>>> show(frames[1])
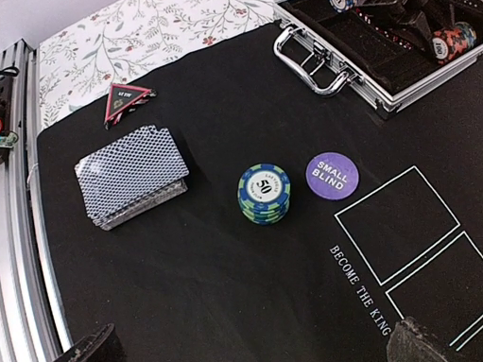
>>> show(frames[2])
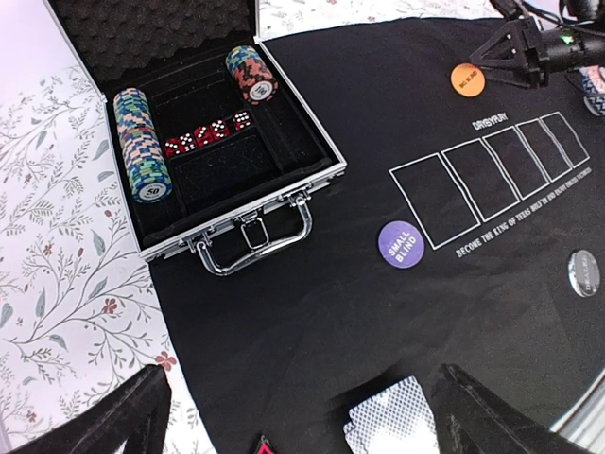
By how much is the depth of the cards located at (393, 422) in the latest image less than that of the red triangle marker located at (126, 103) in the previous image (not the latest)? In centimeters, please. 11.6
